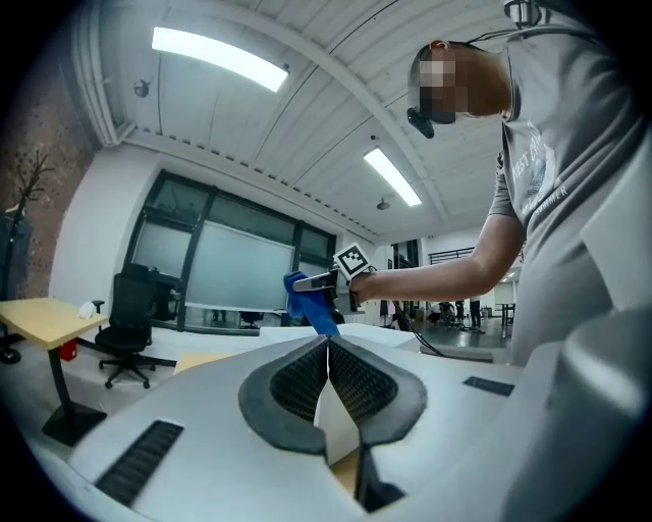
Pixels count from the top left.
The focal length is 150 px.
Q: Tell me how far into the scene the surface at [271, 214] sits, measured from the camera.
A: 2.759 m.
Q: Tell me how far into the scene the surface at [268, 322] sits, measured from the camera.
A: 2.509 m.
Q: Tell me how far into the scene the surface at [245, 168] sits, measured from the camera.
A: 2.030 m.
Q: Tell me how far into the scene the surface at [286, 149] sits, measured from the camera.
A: 1.751 m.
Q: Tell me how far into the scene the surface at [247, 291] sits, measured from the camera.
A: 2.305 m.
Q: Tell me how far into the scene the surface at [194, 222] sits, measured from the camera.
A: 1.832 m.
